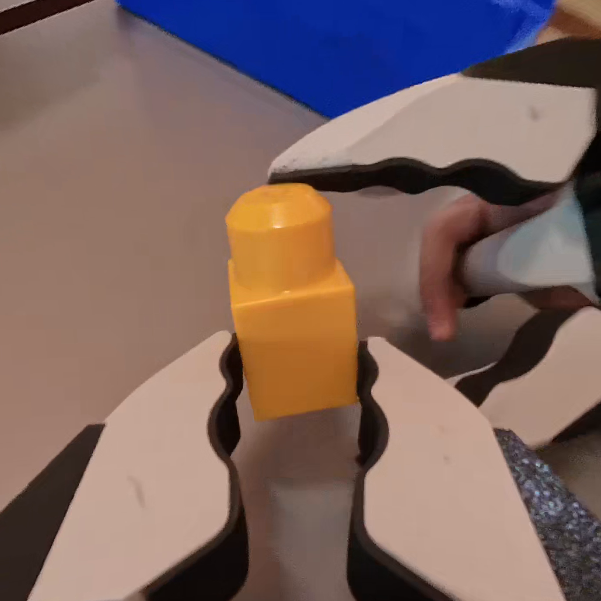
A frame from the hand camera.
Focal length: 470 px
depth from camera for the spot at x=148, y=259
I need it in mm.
243 mm.
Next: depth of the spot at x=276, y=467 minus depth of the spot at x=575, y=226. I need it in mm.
27 mm.
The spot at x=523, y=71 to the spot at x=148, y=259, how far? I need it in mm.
176 mm.
